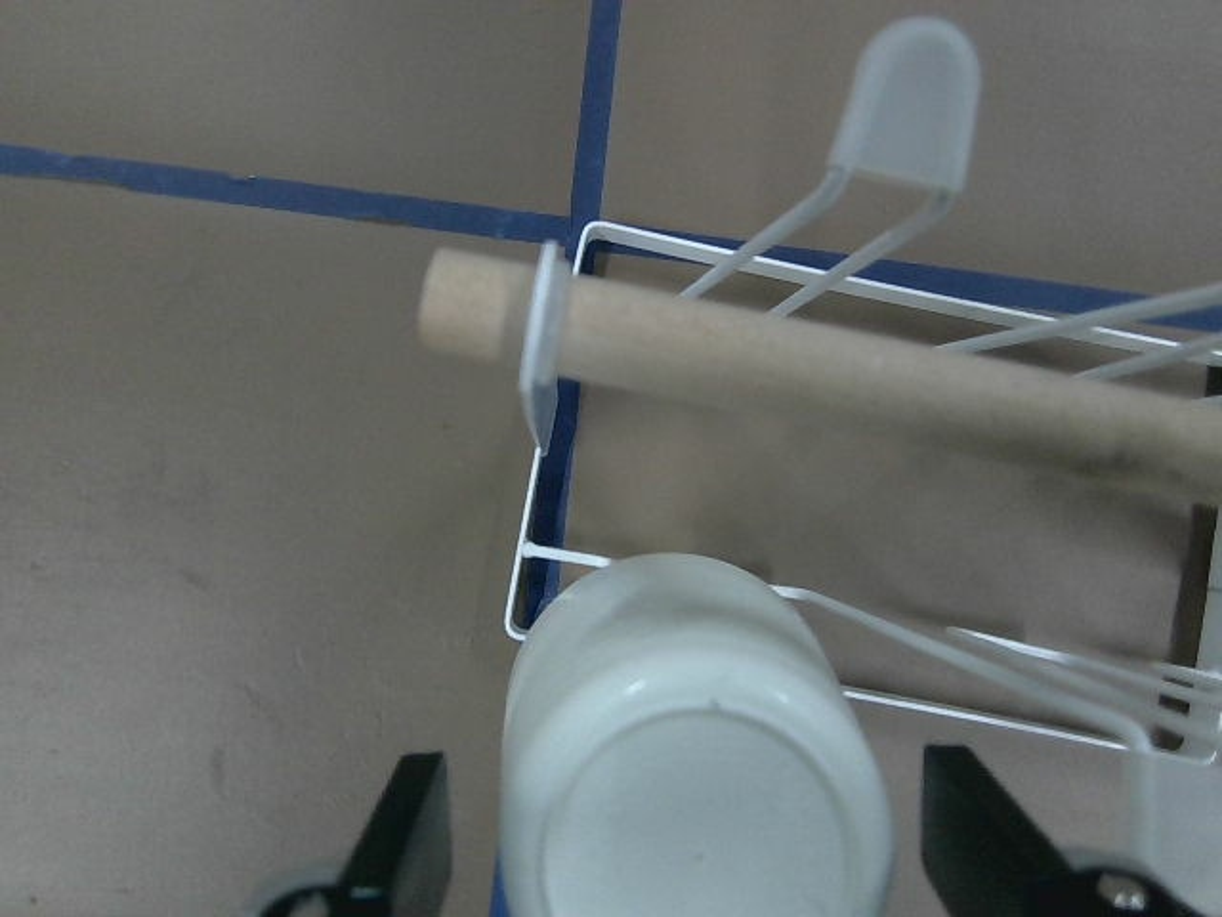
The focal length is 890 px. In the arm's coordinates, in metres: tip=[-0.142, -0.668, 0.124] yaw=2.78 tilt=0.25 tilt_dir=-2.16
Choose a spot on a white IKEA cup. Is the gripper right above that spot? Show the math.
White IKEA cup: pixel (690, 772)
Spot straight below the gripper: (680, 778)
Gap right in the picture ≈ -0.003 m
Gap up in the picture ≈ 0.008 m
Picture right, in the arm's axes = (cos(yaw), sin(yaw)) = (cos(2.78), sin(2.78)) = (-0.935, 0.354)
Picture up, in the arm's axes = (-sin(yaw), cos(yaw)) = (-0.354, -0.935)
Move = gap right * picture right + gap up * picture up = -0.003 * (-0.935, 0.354) + 0.008 * (-0.354, -0.935) = (0.000, -0.009) m
Target = tip + move = (-0.142, -0.668) + (0.000, -0.009) = (-0.142, -0.677) m
Distance to move = sqrt(0.000^2 + (-0.009)^2) = 0.009 m
Lined up (within 0.02 m)? 0.009 < 0.02, so yes
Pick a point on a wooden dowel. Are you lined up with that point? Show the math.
Wooden dowel: pixel (634, 339)
Spot straight below the gripper: (680, 778)
Gap right in the picture ≈ -0.011 m
Gap up in the picture ≈ 0.065 m
Picture right, in the arm's axes = (cos(yaw), sin(yaw)) = (cos(2.78), sin(2.78)) = (-0.935, 0.354)
Picture up, in the arm's axes = (-sin(yaw), cos(yaw)) = (-0.354, -0.935)
Move = gap right * picture right + gap up * picture up = -0.011 * (-0.935, 0.354) + 0.065 * (-0.354, -0.935) = (-0.013, -0.065) m
Target = tip + move = (-0.142, -0.668) + (-0.013, -0.065) = (-0.155, -0.733) m
Distance to move = sqrt((-0.013)^2 + (-0.065)^2) = 0.066 m
Lined up (within 0.02 m)? 0.066 >= 0.02, so no
